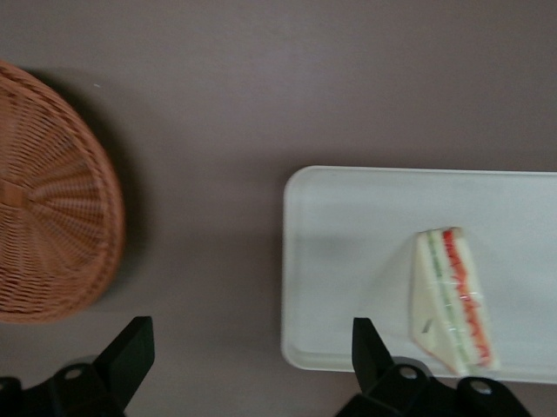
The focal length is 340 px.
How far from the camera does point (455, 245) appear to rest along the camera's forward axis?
14.19 inches

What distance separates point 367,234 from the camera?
15.14 inches

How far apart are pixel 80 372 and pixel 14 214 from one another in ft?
1.275

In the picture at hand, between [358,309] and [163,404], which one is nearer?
[358,309]

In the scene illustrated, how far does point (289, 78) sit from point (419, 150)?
6.12 inches

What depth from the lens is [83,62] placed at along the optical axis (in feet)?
1.150

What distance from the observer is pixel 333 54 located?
0.333 metres

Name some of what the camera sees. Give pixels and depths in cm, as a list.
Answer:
- tray (348, 252): 39.3 cm
- basket (52, 208): 38.8 cm

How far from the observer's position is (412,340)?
42.3 cm

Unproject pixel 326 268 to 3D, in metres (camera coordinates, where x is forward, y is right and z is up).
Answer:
(0.401, 0.054, -0.066)

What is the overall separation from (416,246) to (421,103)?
0.510 ft

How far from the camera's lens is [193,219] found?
395mm

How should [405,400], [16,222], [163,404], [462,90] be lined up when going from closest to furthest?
[405,400] → [462,90] → [16,222] → [163,404]

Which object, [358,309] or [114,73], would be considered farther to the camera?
[358,309]

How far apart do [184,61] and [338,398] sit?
460mm

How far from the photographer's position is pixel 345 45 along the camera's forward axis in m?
0.329

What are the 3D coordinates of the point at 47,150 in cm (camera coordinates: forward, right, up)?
(36.7, -25.6, 6.8)

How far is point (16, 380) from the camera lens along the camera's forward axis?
0.343ft
